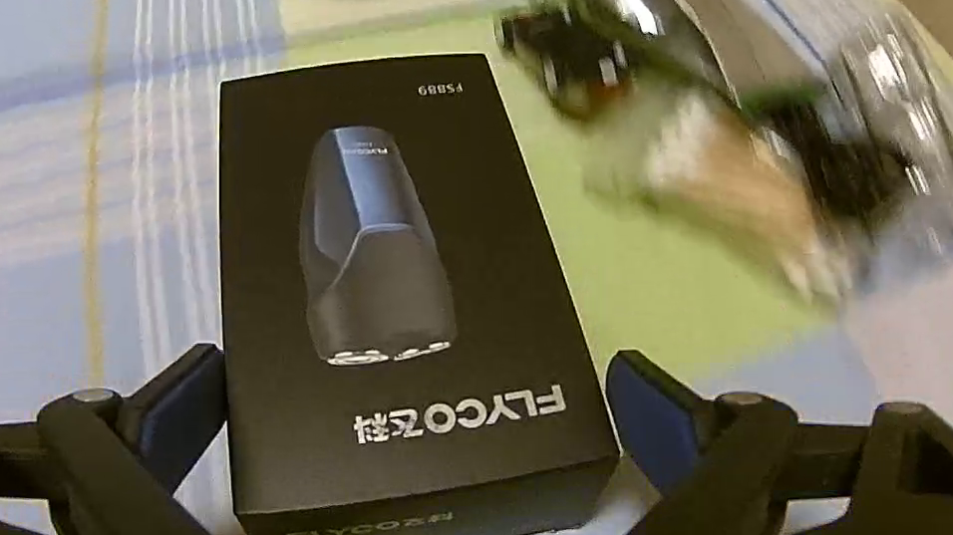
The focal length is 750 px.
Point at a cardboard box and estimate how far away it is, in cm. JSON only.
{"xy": [414, 388], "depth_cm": 13.5}
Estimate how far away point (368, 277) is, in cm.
14.5
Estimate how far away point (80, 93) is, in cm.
26.4
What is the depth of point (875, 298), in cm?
21.5
